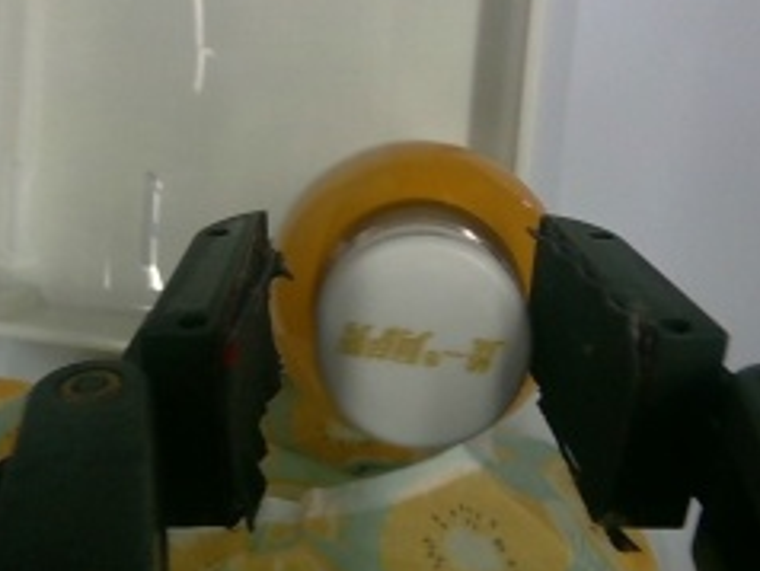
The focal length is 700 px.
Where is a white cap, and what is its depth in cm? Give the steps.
Position in the image: (419, 311)
Edge pixels: (423, 215), (423, 444)
Size in the image = 444 - 215 = 229 px
Real size ≈ 3.4 cm
Depth = focal length × real size / size in the image = 700 × 3.4 / 229 = 10.4 cm
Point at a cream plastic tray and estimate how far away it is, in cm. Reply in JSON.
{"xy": [209, 23], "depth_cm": 25.7}
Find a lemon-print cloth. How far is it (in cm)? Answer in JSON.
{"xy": [455, 543], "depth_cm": 18.3}
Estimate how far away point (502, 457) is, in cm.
19.5
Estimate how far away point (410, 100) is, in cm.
25.3
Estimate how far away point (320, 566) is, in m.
0.187
